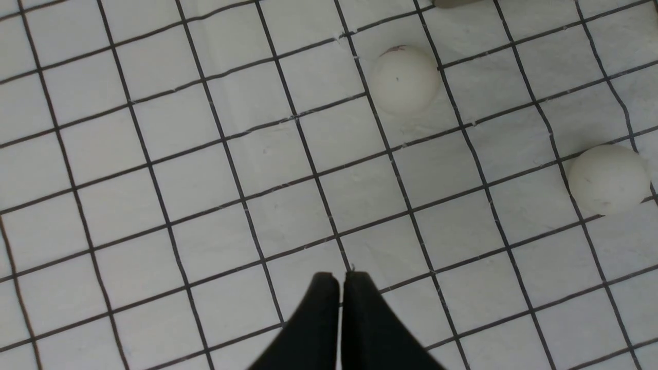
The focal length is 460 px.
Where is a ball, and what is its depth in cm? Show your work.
Pixel: (608, 176)
Edge pixels: (600, 146), (617, 213)
Size in pixels = √((617 − 600)² + (213 − 146)²) = 69 px
True size ≈ 3.8 cm
Depth = focal length × true size ÷ size in pixels = 460 × 3.8 ÷ 69 = 25.3 cm
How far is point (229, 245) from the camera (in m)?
0.280
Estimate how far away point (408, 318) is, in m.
0.276
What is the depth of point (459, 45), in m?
0.292
